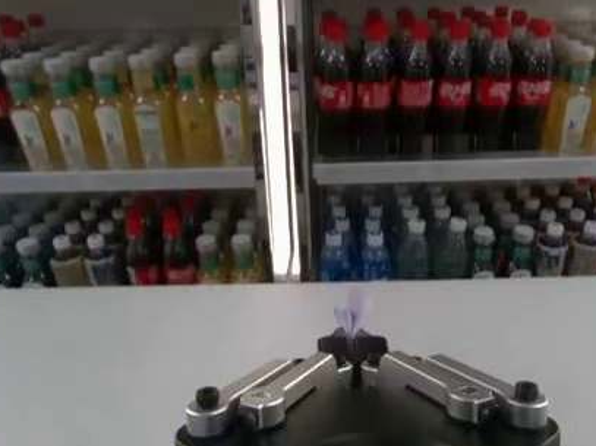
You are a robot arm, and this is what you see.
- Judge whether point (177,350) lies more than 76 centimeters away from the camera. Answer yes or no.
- No.
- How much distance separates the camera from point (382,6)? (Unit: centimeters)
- About 110.1 centimeters.
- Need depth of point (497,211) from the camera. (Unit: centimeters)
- About 101.6 centimeters.
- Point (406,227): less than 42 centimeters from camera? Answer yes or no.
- No.
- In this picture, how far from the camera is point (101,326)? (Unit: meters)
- About 0.352 meters.
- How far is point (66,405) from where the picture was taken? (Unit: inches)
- About 11.3 inches.
